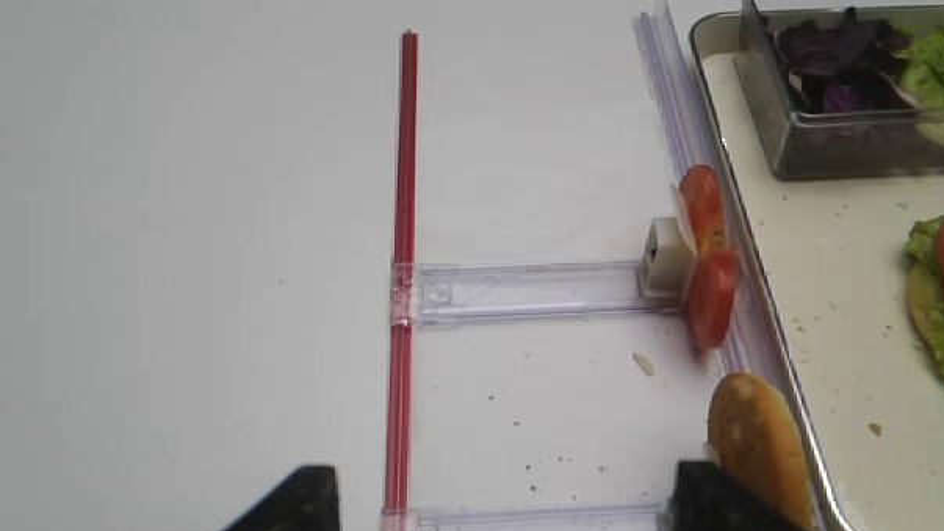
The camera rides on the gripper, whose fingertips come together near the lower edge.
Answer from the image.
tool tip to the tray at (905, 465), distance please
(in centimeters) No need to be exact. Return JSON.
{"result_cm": 30}
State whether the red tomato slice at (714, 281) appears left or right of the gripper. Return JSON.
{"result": "right"}
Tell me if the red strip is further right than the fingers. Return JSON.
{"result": false}
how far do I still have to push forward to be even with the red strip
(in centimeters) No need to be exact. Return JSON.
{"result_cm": 27}
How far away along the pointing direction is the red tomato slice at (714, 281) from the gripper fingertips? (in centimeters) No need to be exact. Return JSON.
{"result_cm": 23}
